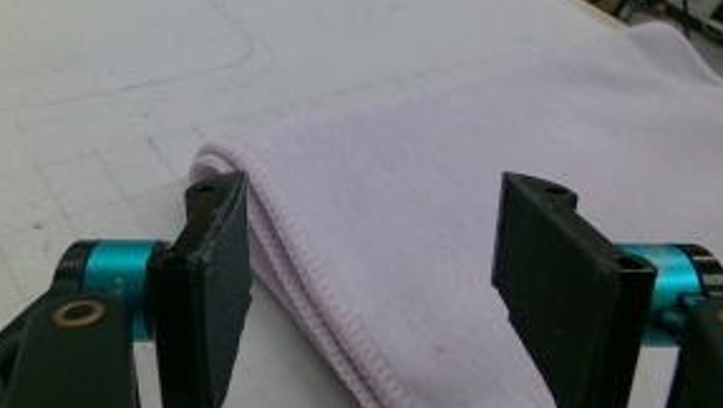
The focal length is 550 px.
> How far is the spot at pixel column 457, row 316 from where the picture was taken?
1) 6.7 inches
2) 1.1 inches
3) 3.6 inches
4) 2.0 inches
1) 6.7 inches
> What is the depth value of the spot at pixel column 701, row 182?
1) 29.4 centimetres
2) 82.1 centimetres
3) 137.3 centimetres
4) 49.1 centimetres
1) 29.4 centimetres
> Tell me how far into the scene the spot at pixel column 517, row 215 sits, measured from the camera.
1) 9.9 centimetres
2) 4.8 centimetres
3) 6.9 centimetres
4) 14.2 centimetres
1) 9.9 centimetres
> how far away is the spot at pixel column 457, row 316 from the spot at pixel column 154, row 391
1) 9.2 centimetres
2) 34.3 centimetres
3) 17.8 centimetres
1) 9.2 centimetres
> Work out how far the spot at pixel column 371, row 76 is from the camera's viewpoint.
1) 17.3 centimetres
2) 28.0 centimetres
2) 28.0 centimetres
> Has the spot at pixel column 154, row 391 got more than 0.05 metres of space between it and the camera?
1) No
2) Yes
2) Yes
